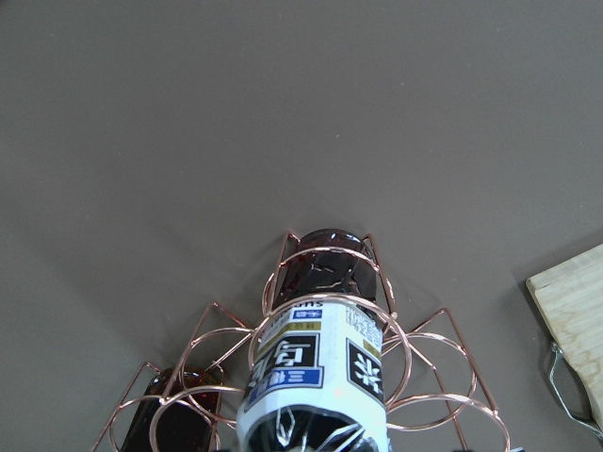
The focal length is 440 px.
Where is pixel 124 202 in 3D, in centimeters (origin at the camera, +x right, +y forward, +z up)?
(-13.5, 33.1, 1.6)

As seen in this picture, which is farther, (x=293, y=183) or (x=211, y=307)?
(x=211, y=307)

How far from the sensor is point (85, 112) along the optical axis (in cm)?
30.5

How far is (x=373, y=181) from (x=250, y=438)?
196 millimetres

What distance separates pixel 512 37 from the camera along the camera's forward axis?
0.27m

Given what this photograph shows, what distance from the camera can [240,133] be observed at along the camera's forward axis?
30.4 cm

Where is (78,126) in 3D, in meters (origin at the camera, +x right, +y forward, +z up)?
(-0.159, 0.309, 0.070)

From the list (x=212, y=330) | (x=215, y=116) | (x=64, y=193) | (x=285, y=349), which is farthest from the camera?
(x=212, y=330)

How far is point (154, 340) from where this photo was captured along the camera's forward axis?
0.38 m

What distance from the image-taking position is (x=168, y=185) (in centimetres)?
32.3

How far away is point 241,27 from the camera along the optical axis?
0.911 ft

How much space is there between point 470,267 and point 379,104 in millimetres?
144

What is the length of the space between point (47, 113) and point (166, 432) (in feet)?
0.80

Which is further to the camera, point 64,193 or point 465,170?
point 64,193

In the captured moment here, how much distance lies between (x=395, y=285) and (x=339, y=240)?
2.78 inches

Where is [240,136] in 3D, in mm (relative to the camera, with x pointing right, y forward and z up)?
(-43, 305, 62)

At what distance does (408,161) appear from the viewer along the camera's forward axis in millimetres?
305

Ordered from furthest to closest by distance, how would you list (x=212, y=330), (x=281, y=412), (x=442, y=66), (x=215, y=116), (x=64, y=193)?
(x=212, y=330), (x=64, y=193), (x=215, y=116), (x=442, y=66), (x=281, y=412)

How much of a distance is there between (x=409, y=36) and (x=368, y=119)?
0.06 metres

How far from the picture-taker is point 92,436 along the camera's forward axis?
1.420 ft

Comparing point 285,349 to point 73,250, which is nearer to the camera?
point 285,349

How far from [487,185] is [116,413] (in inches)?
15.20

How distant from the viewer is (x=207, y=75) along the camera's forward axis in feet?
0.95
